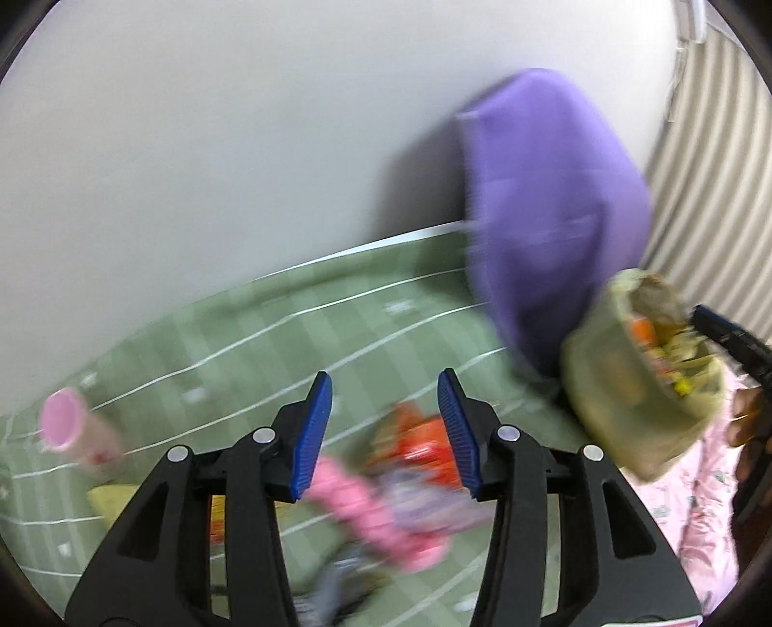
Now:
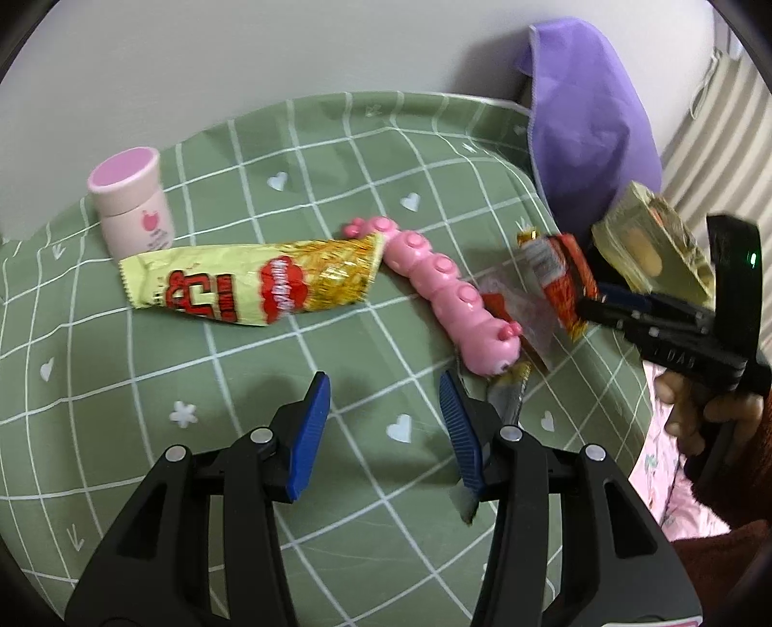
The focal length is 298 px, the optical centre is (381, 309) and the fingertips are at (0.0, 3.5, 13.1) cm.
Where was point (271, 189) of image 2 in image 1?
[189, 403]
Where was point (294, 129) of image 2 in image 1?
[197, 338]
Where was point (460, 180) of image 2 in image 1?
[387, 364]
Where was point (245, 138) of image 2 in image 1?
[152, 354]
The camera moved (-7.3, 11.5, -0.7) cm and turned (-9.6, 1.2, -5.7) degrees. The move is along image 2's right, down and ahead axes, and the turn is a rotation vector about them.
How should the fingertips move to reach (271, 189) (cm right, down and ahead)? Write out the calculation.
In image 1: (189, 403)
Lens distortion: too large to triangulate
Depth by eye ~ 20.1 cm
Right of the camera ~ -8.3 cm
Down from the camera ~ -9.1 cm
From the fingertips = (right, down, depth) - fingertips = (-8.3, -9.1, 20.1) - (0.0, 3.5, 13.1) = (-8.3, -12.6, 7.0) cm
Between the fingers? no
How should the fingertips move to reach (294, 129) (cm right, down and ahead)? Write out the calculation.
In image 1: (197, 338)
Lens distortion: too large to triangulate
Depth by eye ~ 19.1 cm
Right of the camera ~ -6.7 cm
Down from the camera ~ -13.8 cm
From the fingertips = (right, down, depth) - fingertips = (-6.7, -13.8, 19.1) - (0.0, 3.5, 13.1) = (-6.7, -17.3, 6.0) cm
Between the fingers? no
